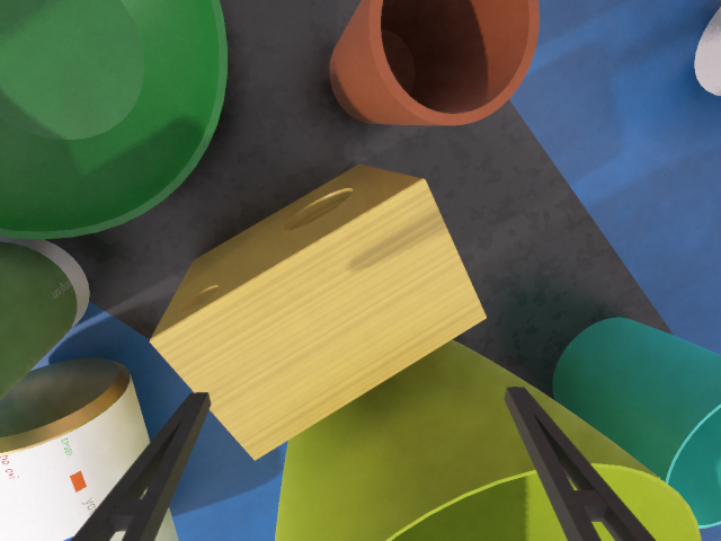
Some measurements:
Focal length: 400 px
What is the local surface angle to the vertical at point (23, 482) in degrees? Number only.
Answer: 86
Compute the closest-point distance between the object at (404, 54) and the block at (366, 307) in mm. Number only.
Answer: 17
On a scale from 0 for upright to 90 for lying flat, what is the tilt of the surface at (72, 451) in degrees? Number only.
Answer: 55
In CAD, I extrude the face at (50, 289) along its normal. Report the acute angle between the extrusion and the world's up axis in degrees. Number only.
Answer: 90
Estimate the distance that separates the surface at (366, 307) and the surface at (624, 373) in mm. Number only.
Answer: 194
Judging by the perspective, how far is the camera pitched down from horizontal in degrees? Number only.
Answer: 68
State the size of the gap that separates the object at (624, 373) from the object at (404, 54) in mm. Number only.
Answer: 191
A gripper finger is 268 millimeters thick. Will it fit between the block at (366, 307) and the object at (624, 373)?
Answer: no
